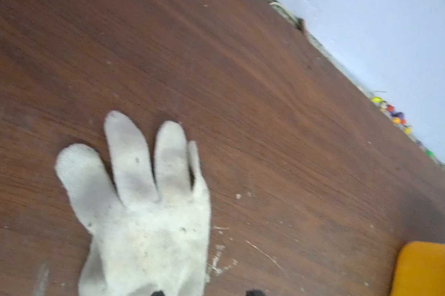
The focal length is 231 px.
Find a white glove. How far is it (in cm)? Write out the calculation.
Pixel: (142, 233)
Opposite edges: (88, 254), (209, 233)
Span in pixels = sqrt((209 - 88)^2 + (254 - 233)^2) = 123 px
Real span ≈ 10.0 cm
Depth = focal length * real span / span in pixels = 231 * 10.0 / 123 = 18.8 cm
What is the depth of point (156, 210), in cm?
18.4
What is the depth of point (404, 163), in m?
0.369
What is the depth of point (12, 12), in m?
0.164
